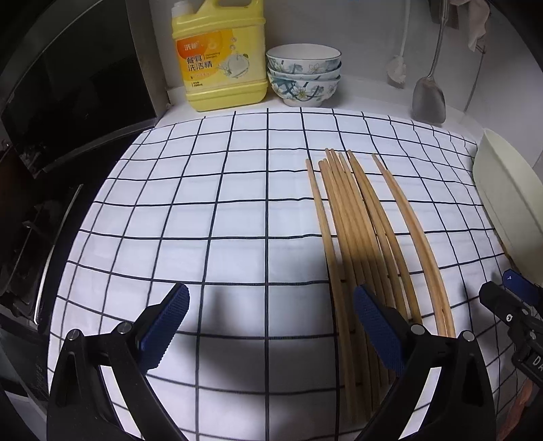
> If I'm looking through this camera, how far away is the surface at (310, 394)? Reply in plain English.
The depth of the surface at (310, 394) is 99 millimeters.
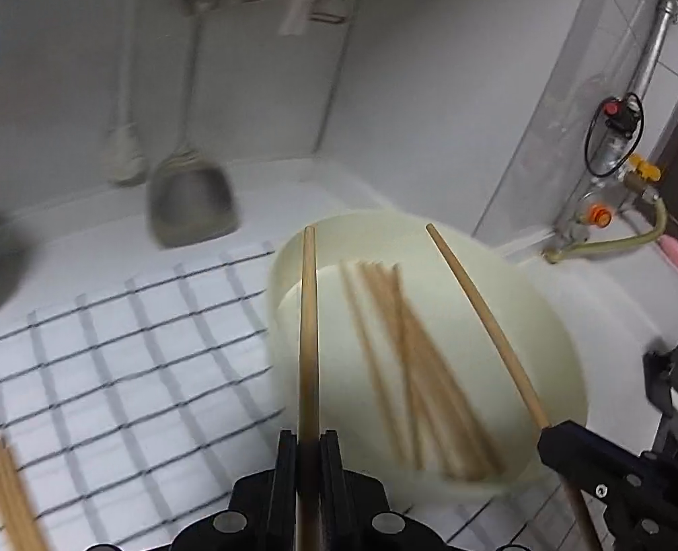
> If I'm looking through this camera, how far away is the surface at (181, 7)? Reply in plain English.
The depth of the surface at (181, 7) is 323 millimeters.
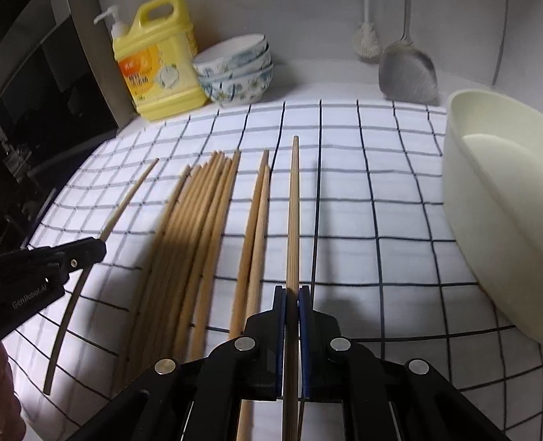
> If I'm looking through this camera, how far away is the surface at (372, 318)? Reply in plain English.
The depth of the surface at (372, 318) is 142 millimeters.
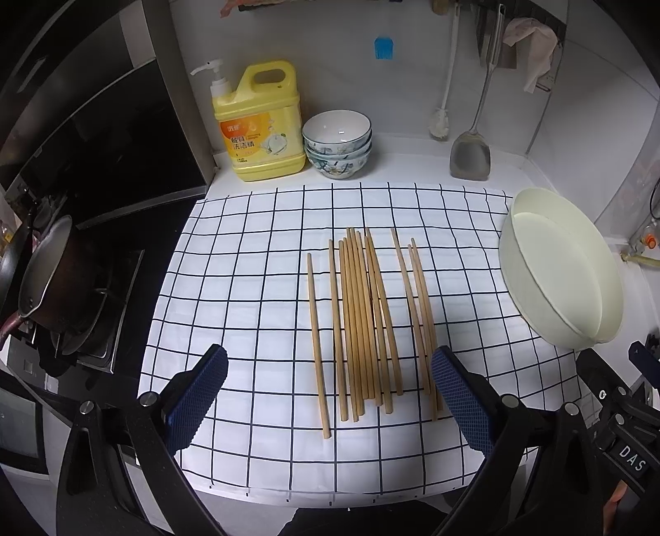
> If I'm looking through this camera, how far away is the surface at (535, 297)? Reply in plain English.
The depth of the surface at (535, 297) is 237 millimeters.
